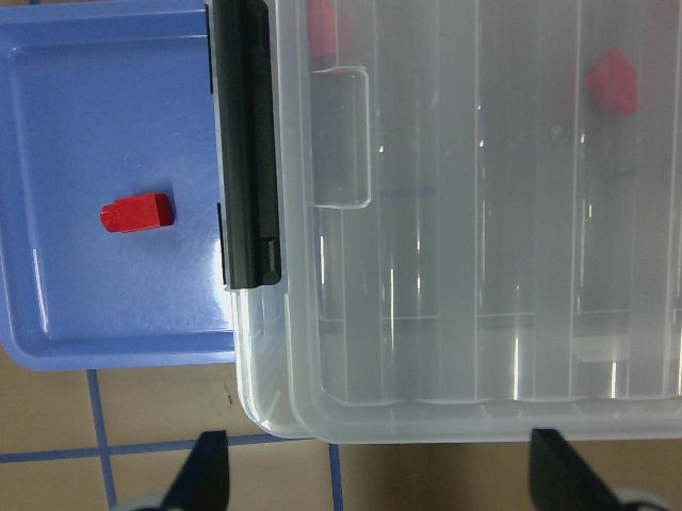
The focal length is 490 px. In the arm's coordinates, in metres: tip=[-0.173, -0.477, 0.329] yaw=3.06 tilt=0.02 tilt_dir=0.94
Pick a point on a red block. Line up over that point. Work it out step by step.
Red block: at (136, 213)
Spot straight below the gripper: (359, 275)
Gap right in the picture ≈ -0.205 m
Gap up in the picture ≈ 0.063 m
Picture right, in the arm's axes = (cos(yaw), sin(yaw)) = (cos(3.06), sin(3.06)) = (-0.997, 0.082)
Picture up, in the arm's axes = (-sin(yaw), cos(yaw)) = (-0.082, -0.997)
Move = gap right × picture right + gap up × picture up = -0.205 × (-0.997, 0.082) + 0.063 × (-0.082, -0.997) = (0.199, -0.080) m
Target = tip + move = (-0.173, -0.477) + (0.199, -0.080) = (0.026, -0.557) m
Distance to move = √(0.199² + (-0.080)²) = 0.214 m
Already lined up (within 0.02 m)? 0.214 ≥ 0.02, so no
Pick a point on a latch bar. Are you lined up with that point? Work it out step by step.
Latch bar: at (248, 149)
Spot straight below the gripper: (359, 275)
Gap right in the picture ≈ -0.072 m
Gap up in the picture ≈ 0.106 m
Picture right, in the arm's axes = (cos(yaw), sin(yaw)) = (cos(3.06), sin(3.06)) = (-0.997, 0.082)
Picture up, in the arm's axes = (-sin(yaw), cos(yaw)) = (-0.082, -0.997)
Move = gap right × picture right + gap up × picture up = -0.072 × (-0.997, 0.082) + 0.106 × (-0.082, -0.997) = (0.063, -0.112) m
Target = tip + move = (-0.173, -0.477) + (0.063, -0.112) = (-0.110, -0.589) m
Distance to move = √(0.063² + (-0.112)²) = 0.129 m
Lined up (within 0.02 m)? 0.129 ≥ 0.02, so no
